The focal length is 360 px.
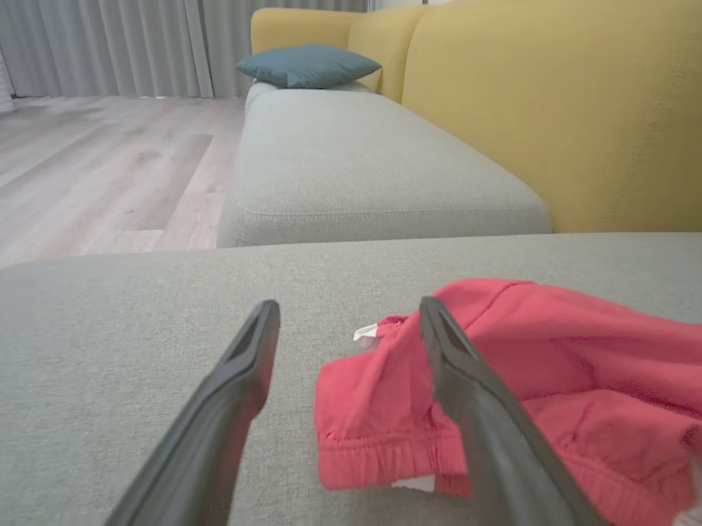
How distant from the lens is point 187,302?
279mm

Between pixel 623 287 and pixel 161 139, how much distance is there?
231.2 centimetres

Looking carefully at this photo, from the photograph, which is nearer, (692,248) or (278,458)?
(278,458)

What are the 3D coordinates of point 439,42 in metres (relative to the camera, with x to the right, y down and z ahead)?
(0.277, -0.689, 1.132)

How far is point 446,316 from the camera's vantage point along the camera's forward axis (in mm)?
95

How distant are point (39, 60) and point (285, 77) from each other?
2.949 m

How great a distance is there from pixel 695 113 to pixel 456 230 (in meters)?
0.363

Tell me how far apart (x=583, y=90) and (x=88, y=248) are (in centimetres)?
125.9

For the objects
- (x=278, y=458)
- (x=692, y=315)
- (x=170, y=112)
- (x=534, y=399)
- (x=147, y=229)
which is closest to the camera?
(x=534, y=399)

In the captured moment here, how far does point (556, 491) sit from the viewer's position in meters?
0.053

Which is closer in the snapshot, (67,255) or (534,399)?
(534,399)

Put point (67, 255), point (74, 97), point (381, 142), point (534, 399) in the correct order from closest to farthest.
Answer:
1. point (534, 399)
2. point (381, 142)
3. point (67, 255)
4. point (74, 97)

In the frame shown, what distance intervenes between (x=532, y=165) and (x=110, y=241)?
1.162 metres

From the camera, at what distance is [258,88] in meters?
1.572

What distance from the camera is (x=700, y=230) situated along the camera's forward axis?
1.997ft

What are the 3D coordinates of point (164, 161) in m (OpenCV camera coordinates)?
(-0.900, -0.494, 1.726)

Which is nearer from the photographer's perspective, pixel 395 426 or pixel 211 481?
pixel 211 481

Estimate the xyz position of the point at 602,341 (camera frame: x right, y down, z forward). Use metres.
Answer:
(0.095, 0.030, 0.132)

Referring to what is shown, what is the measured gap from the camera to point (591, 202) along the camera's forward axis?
0.600 m

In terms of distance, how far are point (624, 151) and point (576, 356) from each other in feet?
1.849

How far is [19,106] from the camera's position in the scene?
2675 millimetres

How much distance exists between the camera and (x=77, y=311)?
269 mm

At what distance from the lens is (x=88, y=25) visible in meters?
2.876
